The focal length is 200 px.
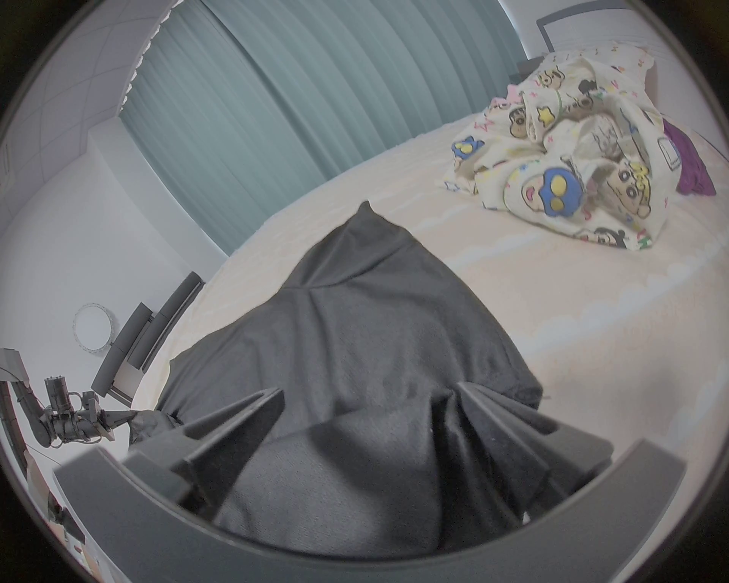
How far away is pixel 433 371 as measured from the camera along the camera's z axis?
0.096 m

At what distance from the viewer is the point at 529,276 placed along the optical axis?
103 millimetres

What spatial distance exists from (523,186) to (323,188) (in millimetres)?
931

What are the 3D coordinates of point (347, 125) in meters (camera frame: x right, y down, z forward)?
(-0.110, -1.126, 1.085)

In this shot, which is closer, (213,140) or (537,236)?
(537,236)

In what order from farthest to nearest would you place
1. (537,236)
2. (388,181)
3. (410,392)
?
(388,181)
(537,236)
(410,392)

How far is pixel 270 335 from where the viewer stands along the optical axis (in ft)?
0.656

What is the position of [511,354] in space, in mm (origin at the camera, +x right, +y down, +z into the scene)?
(69, 29, 77)

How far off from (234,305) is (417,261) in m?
0.365

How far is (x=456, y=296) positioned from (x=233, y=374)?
0.760 ft

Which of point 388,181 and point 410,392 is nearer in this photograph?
point 410,392

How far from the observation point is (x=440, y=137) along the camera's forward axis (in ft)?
1.728

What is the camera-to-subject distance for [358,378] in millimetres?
115

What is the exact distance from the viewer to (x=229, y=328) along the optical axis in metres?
0.266

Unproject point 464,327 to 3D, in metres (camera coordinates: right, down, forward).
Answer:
(0.055, 0.019, 0.100)

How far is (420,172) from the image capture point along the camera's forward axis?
331 millimetres

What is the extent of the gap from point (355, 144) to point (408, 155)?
929 mm

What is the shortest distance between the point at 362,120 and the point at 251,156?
3.082 feet

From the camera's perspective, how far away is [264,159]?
129.5 cm

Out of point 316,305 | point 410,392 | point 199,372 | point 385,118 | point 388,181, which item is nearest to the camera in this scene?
point 410,392

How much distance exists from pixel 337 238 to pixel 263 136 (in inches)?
63.45

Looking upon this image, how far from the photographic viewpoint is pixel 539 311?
8.7 centimetres

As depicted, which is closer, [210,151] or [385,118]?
[385,118]
